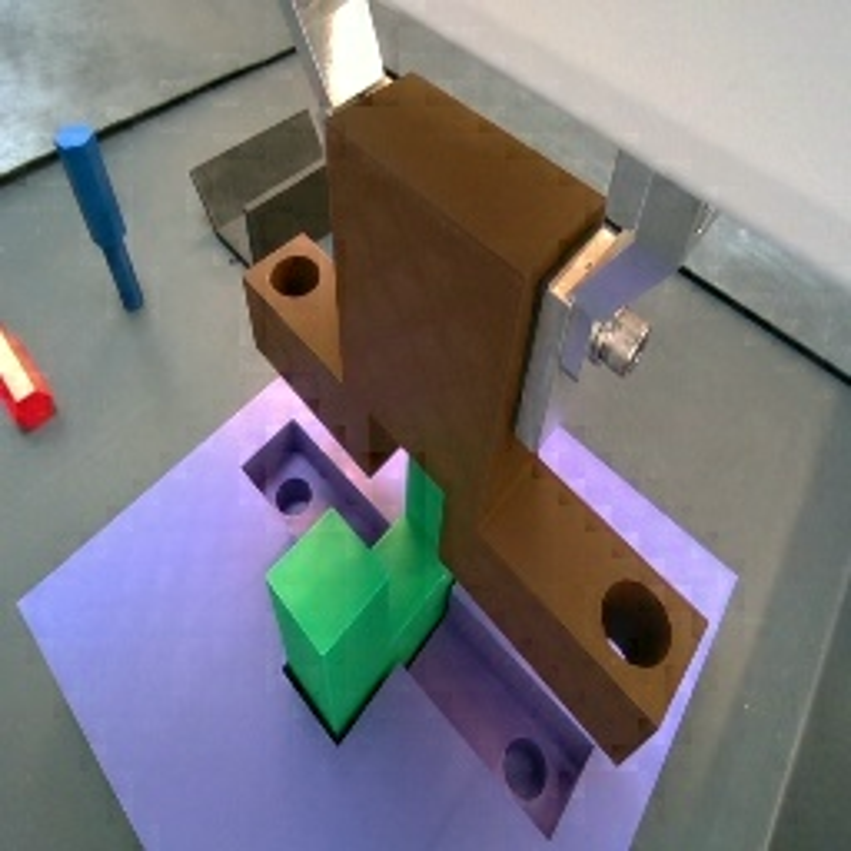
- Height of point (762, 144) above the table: 24.0 cm.
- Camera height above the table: 26.7 cm.
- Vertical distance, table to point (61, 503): 0.0 cm.
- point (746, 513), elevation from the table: 0.0 cm.
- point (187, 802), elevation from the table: 5.4 cm.
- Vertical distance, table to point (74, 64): 4.2 cm.
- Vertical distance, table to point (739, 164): 23.7 cm.
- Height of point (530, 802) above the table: 3.2 cm.
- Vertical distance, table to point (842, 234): 23.6 cm.
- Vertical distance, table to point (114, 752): 5.4 cm.
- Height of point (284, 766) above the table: 5.3 cm.
